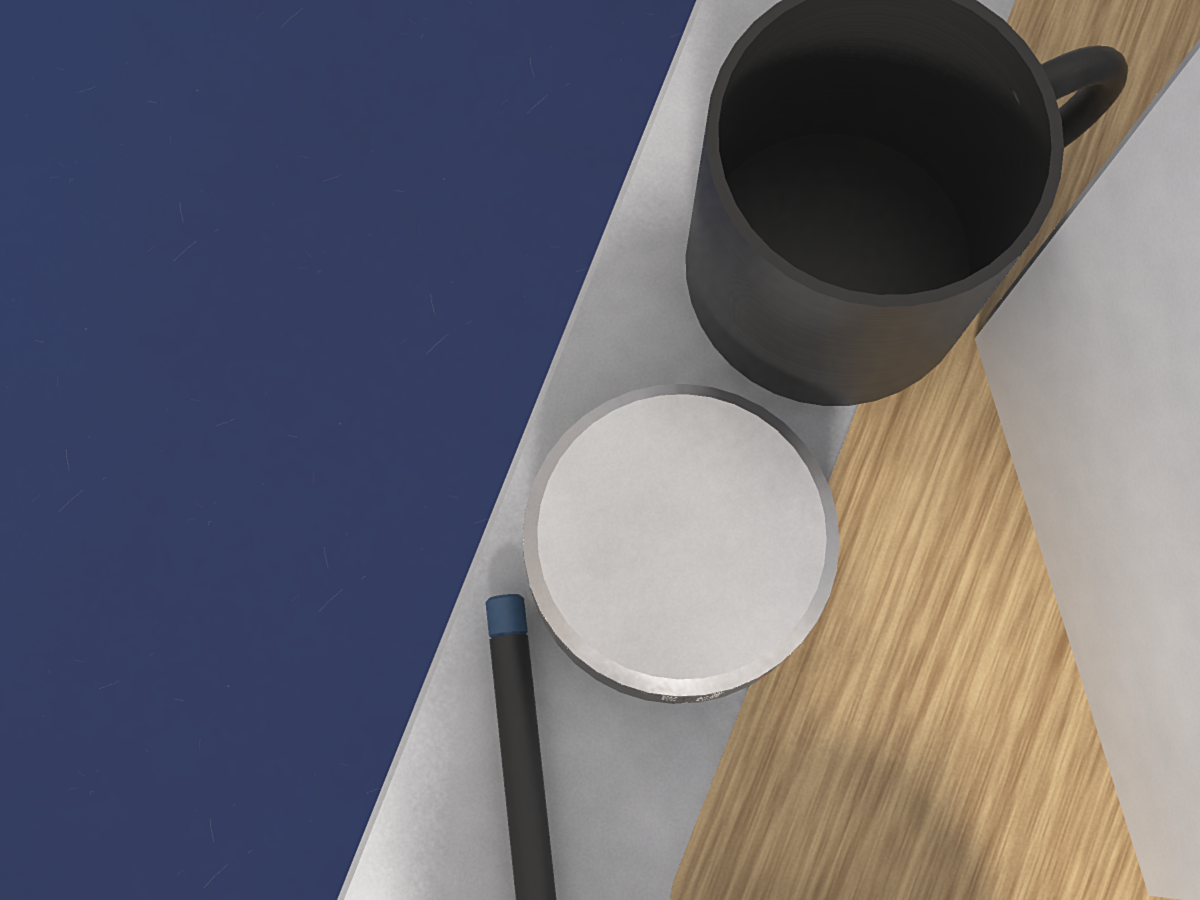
<question>How far does the camera sit from the can near (680, 543) (cm)? Roughly is fine. Number only.</question>
<answer>44</answer>
<question>Find the distance between the point at (219, 390) and the camera. [cm] Roughly is fine. Number only.</question>
<answer>144</answer>
<question>The mug near (874, 186): more than 90 cm from the lens or not?</question>
<answer>nope</answer>
